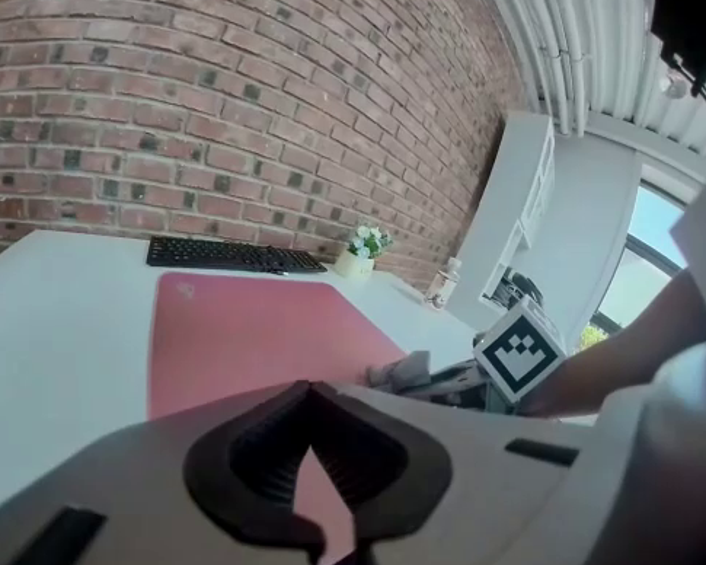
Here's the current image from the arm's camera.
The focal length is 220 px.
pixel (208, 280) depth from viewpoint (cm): 34.8
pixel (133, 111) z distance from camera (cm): 23.2
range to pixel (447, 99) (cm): 77.4
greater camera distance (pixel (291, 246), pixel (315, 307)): pixel (291, 246)
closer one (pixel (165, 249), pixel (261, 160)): pixel (165, 249)
